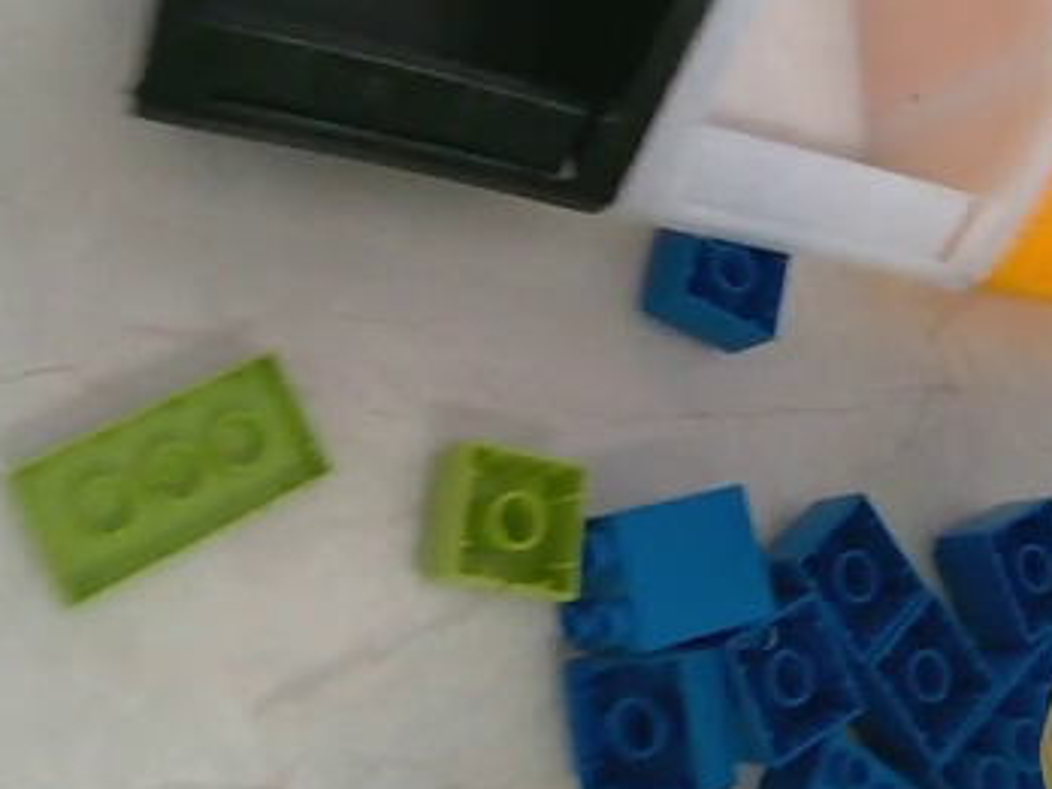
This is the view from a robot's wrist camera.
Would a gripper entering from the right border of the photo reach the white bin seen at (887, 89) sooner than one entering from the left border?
Yes.
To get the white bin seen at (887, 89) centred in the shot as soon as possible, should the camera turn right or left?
Right.
